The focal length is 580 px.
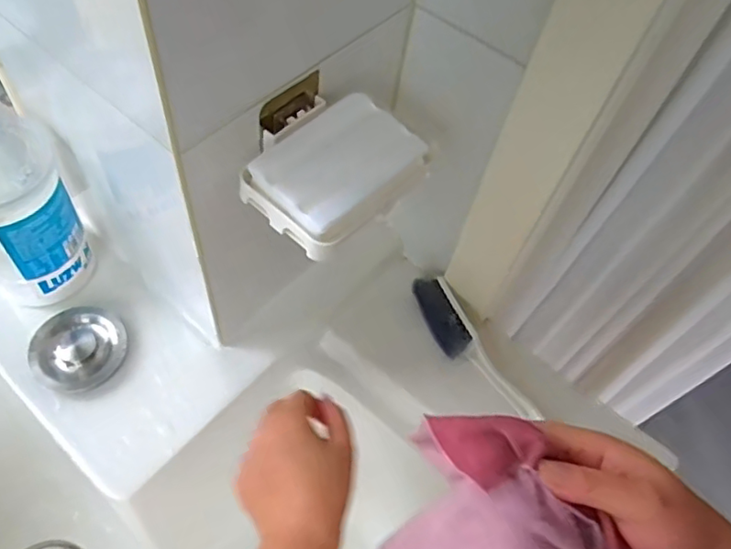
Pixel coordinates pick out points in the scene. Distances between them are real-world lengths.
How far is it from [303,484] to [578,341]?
0.619 m

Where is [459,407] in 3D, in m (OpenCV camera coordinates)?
(0.099, 0.141, 0.630)

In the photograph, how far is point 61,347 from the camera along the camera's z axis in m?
0.518

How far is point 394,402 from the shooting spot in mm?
579

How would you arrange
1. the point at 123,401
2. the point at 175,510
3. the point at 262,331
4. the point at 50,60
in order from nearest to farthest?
the point at 50,60 → the point at 123,401 → the point at 262,331 → the point at 175,510

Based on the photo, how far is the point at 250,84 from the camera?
51.0 cm

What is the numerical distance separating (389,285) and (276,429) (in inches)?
10.30

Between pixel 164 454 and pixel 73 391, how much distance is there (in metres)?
0.106

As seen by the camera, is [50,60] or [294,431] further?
[50,60]

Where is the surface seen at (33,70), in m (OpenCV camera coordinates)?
(-0.274, -0.168, 0.464)

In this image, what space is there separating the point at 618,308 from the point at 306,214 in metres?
0.635

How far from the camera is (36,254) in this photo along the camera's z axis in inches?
19.09

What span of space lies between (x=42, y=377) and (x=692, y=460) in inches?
59.80

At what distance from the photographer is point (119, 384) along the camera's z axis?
1.703 feet

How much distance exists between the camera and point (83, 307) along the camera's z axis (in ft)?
1.808

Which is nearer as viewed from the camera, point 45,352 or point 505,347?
point 45,352

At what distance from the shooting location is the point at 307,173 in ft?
1.214

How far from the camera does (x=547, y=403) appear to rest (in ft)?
1.951

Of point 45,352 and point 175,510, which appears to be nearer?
point 45,352

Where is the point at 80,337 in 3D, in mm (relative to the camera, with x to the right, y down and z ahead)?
(-259, 57, 513)

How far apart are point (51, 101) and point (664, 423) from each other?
1.531m

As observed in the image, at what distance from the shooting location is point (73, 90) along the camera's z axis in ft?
1.583

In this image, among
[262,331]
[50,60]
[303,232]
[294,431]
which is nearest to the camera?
[303,232]
